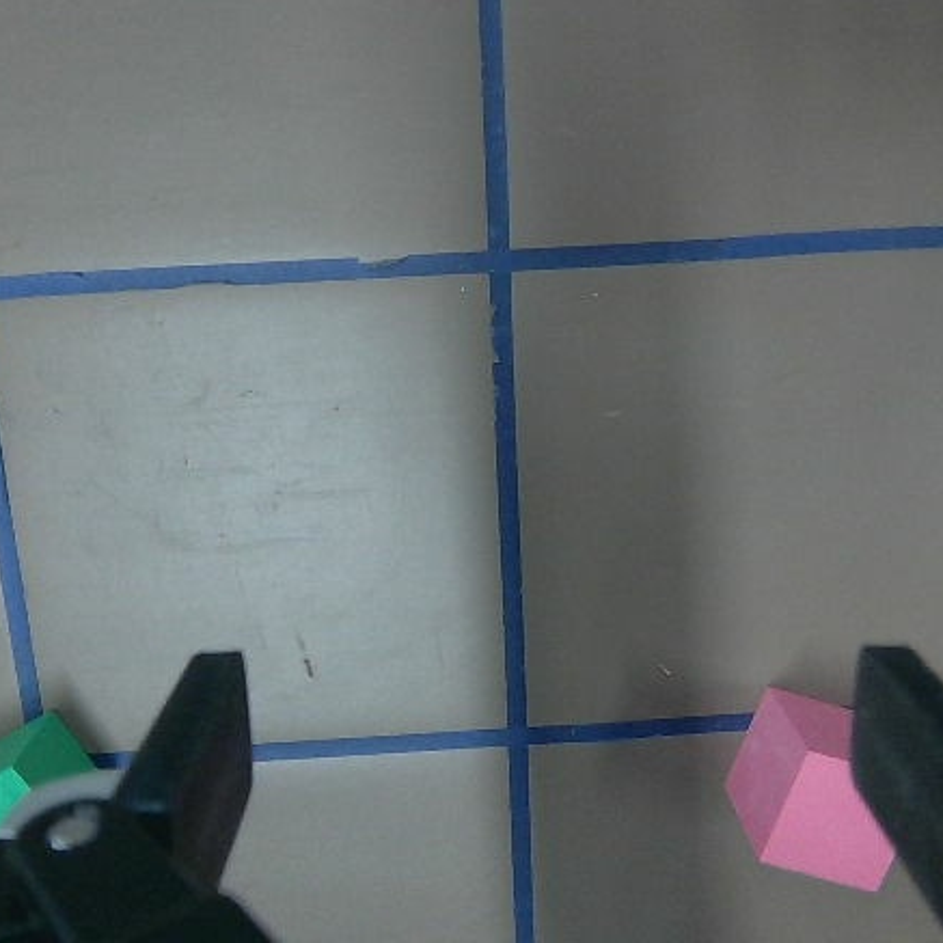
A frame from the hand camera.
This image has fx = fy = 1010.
**Which of the two gets the larger horizontal pixel coordinate, the green cube at pixel (39,754) or the pink cube at pixel (801,812)?**
the pink cube

**After a horizontal flip of the picture, would the pink cube at pixel (801,812) sit further to the right or left than the green cube at pixel (39,754)?**
left

